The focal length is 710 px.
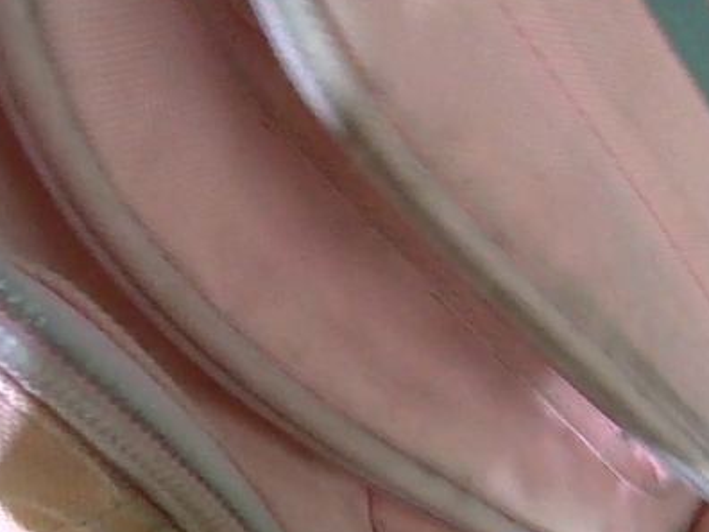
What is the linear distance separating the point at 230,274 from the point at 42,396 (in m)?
0.03

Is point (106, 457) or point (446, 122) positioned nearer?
point (106, 457)

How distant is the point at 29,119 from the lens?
0.226 feet

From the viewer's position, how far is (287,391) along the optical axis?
0.08 m

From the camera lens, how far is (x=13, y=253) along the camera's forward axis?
0.07 metres

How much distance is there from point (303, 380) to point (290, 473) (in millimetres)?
13

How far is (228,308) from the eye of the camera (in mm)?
80

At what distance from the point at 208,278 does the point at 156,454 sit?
2.1cm

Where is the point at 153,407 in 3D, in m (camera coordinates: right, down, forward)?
(-0.020, 0.014, 0.068)

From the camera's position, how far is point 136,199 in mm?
74

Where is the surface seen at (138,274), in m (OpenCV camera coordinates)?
(-0.023, 0.001, 0.075)

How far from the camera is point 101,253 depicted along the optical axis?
74 millimetres

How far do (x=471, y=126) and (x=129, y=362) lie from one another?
1.99 inches

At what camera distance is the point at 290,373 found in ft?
0.28

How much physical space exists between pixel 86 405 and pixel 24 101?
0.03 metres

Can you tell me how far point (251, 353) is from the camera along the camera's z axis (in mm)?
82

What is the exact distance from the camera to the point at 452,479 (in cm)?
9.8

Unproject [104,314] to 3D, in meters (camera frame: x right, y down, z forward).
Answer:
(-0.026, 0.005, 0.071)
